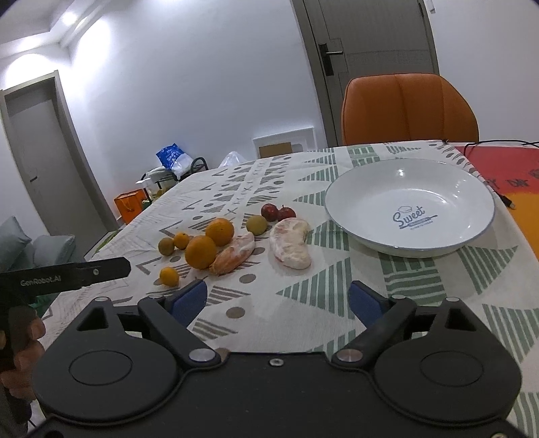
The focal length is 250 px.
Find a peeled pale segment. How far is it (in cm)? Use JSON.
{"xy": [287, 236], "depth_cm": 28.8}
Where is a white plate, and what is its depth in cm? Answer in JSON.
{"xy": [408, 207], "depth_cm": 28.9}
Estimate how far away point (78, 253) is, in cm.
126.0
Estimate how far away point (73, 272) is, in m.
0.139
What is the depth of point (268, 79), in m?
1.558
